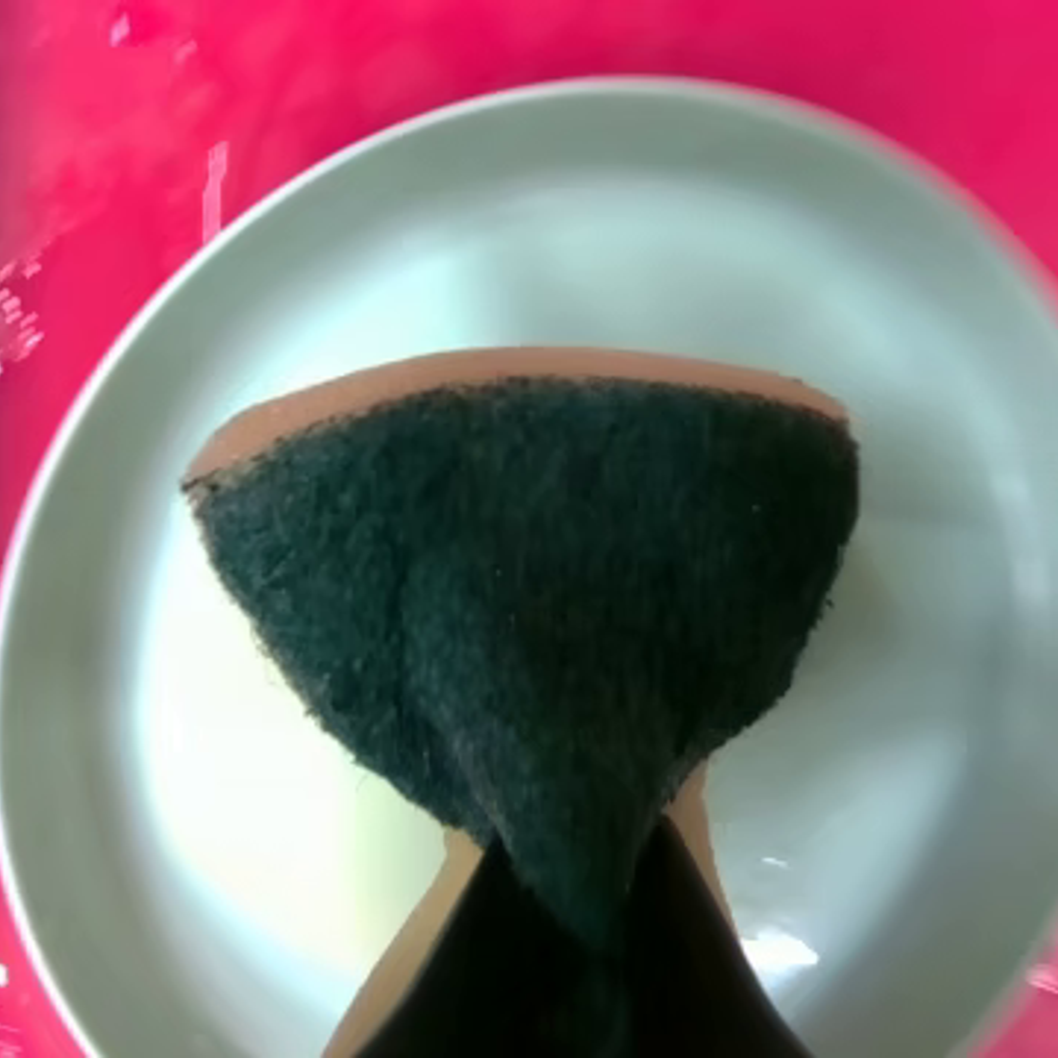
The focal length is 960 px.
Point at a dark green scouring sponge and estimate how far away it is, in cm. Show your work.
Pixel: (521, 548)
Endpoints: (323, 418), (759, 712)
Size in pixels = √((759 - 323)² + (712 - 418)²) = 526 px
Real size ≈ 4.5 cm
Distance = focal length · real size / size in pixels = 960 · 4.5 / 526 = 8.2 cm
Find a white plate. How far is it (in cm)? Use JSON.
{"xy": [639, 216], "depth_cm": 15.6}
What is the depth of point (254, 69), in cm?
13.9
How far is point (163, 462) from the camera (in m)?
0.14
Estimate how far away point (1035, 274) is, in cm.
18.2
